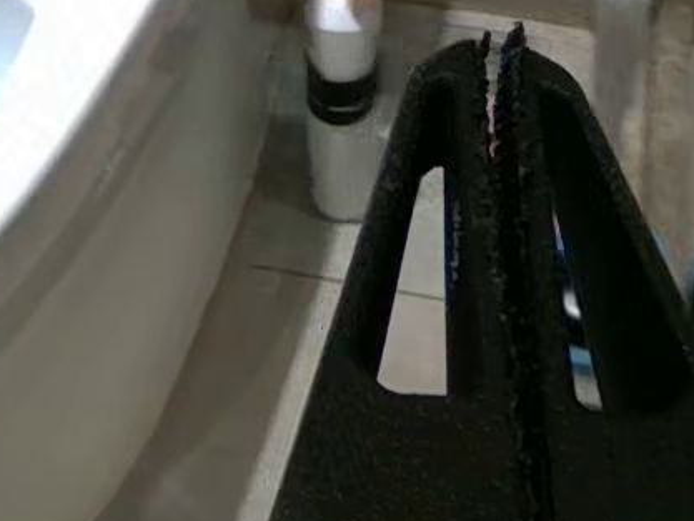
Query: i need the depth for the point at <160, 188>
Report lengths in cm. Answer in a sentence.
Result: That's 74.3 centimeters.
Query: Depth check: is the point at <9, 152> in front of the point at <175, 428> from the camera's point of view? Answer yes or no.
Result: yes
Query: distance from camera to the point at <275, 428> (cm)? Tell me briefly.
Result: About 83.4 centimeters.
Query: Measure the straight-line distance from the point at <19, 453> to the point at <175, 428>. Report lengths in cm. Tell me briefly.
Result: About 17.0 centimeters.
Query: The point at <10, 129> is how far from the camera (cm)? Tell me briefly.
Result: 48.6 centimeters from the camera.
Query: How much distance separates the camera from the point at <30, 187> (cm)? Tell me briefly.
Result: 46.8 centimeters, roughly.
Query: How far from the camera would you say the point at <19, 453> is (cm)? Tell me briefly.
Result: About 68.5 centimeters from the camera.
